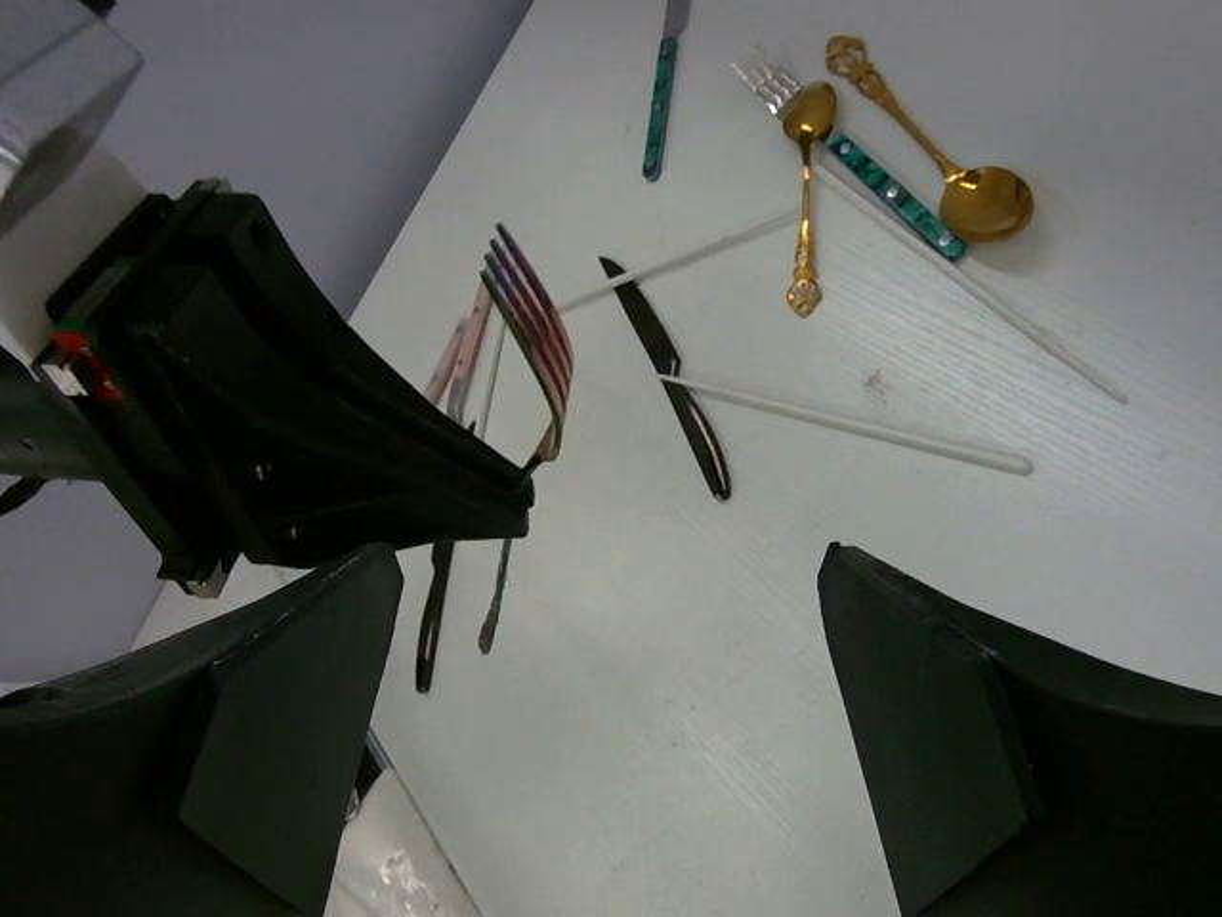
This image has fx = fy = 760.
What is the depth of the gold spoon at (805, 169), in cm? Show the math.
Actual size ≈ 15.2 cm
Edges: (795, 311), (811, 85)
Size in pixels = √((811 - 795)² + (311 - 85)²) = 227 px
Depth = focal length · actual size / size in pixels = 760 · 15.2 / 227 = 50.9 cm
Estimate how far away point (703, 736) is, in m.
0.451
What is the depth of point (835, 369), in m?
0.451
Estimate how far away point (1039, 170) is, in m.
0.406
